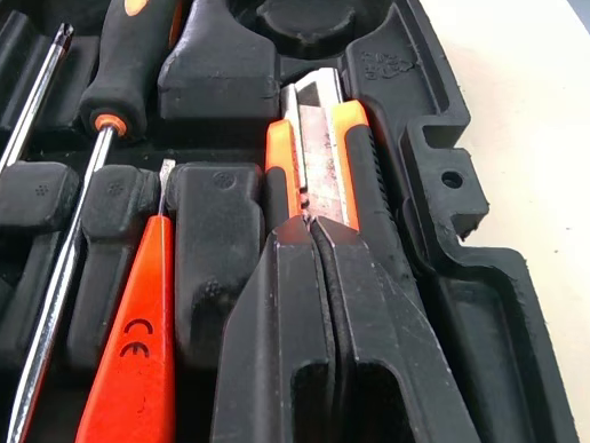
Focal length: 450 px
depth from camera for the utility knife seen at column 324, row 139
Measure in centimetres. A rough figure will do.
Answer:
12
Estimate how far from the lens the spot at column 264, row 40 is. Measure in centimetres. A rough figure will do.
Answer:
14
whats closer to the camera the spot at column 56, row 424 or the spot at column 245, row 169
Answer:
spot at column 56, row 424
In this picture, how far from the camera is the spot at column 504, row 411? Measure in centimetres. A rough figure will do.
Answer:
8
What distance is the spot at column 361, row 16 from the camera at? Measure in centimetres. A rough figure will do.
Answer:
16
